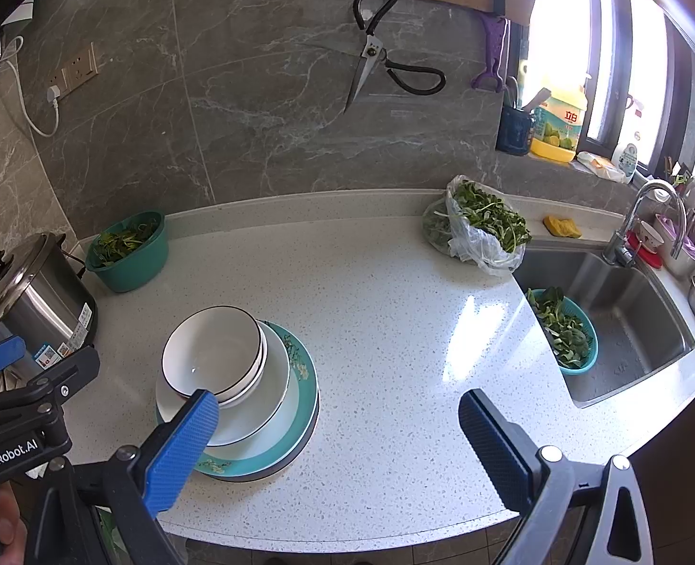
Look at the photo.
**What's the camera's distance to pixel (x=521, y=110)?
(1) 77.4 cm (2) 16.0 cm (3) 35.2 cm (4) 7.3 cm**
3

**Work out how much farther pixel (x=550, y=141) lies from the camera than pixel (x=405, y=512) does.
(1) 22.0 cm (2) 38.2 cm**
1

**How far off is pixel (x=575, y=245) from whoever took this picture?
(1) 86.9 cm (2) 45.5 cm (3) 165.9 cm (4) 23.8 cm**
2

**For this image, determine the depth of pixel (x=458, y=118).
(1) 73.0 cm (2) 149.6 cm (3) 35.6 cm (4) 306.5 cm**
3

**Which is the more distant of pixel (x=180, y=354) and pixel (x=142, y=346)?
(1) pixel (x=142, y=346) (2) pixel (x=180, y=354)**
1

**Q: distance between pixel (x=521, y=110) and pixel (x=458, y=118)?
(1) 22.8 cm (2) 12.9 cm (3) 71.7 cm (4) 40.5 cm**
2

